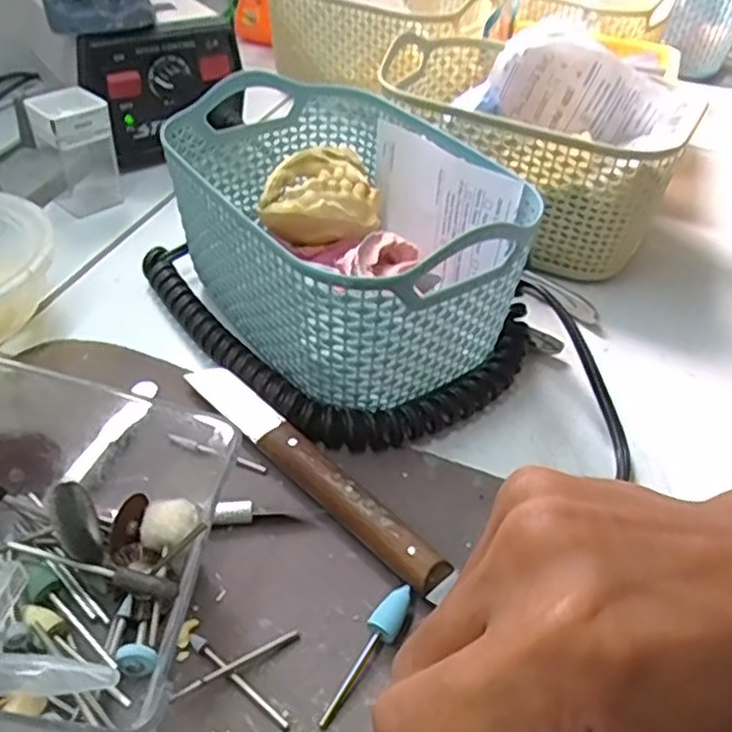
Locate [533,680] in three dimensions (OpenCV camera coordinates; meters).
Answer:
(0.033, 0.061, 0.138)

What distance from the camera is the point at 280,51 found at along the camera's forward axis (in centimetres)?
54.9

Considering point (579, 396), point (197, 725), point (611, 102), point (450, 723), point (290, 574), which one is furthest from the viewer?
point (611, 102)

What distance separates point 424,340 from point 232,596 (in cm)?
11.9

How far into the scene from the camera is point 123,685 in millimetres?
203

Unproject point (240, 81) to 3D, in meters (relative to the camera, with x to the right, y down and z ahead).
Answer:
(-0.061, -0.138, 0.345)

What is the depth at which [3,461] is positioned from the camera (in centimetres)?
25.1

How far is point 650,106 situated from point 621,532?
31.9cm

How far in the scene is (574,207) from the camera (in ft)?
1.19

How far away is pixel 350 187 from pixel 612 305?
150 mm

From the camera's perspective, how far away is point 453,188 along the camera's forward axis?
332 millimetres

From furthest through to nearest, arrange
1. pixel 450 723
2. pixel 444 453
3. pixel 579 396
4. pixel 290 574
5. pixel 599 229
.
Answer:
pixel 599 229, pixel 579 396, pixel 444 453, pixel 290 574, pixel 450 723

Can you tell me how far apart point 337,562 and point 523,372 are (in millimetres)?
139

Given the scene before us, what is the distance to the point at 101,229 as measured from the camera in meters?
0.41

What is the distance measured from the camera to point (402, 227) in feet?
1.24

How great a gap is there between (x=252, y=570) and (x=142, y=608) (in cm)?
4.1

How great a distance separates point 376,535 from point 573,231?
207 mm

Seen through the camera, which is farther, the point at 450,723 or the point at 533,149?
the point at 533,149

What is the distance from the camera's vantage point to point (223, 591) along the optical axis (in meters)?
0.24

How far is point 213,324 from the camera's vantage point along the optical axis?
13.01 inches

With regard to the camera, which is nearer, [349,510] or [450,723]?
[450,723]

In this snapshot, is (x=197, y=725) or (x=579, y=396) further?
(x=579, y=396)

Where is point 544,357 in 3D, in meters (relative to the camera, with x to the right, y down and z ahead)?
(0.087, -0.004, 0.346)
